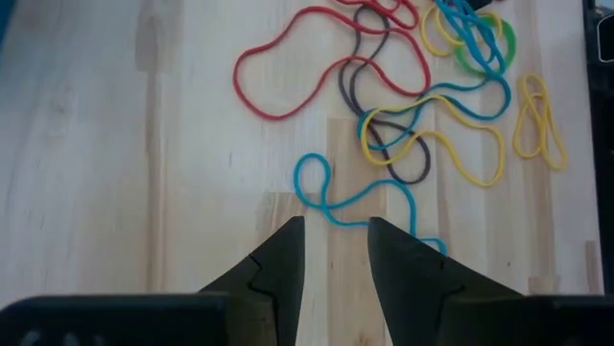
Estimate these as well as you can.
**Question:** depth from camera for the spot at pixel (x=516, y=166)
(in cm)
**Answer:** 25.4 cm

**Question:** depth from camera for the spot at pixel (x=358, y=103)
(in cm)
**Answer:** 20.6 cm

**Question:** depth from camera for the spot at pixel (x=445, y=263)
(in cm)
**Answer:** 7.1 cm

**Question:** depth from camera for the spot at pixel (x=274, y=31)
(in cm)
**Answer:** 19.1 cm

